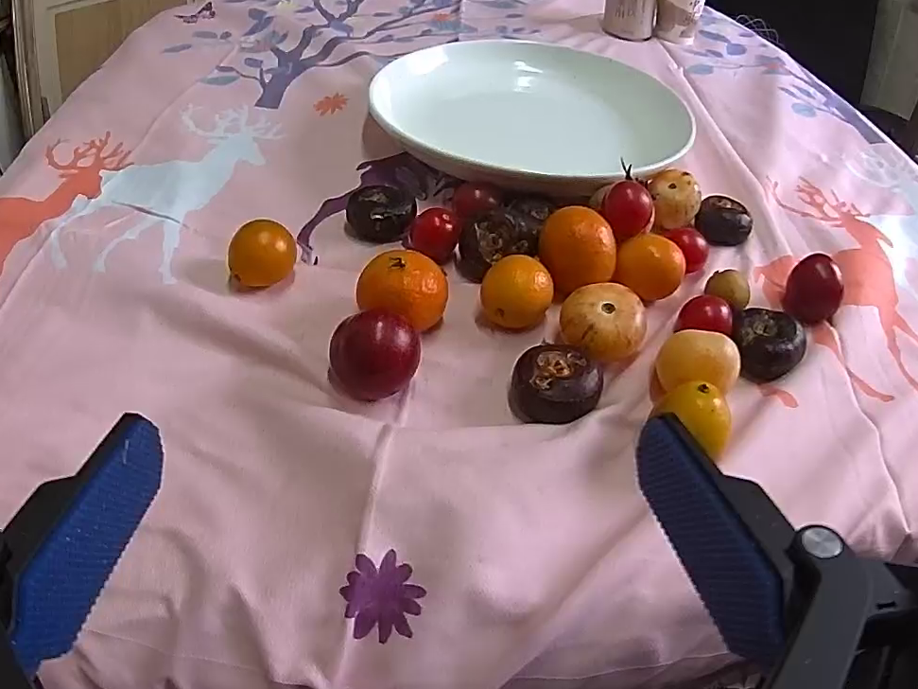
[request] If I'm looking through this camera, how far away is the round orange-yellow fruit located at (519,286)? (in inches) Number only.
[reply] 11.0
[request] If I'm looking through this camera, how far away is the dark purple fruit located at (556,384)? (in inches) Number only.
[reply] 9.5
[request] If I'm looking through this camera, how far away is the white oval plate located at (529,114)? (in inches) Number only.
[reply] 18.3
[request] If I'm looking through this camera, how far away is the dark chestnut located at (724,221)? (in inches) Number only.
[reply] 13.2
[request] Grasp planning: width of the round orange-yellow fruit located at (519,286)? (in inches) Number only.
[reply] 1.4
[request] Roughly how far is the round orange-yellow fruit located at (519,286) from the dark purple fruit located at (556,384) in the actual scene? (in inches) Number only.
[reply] 2.3
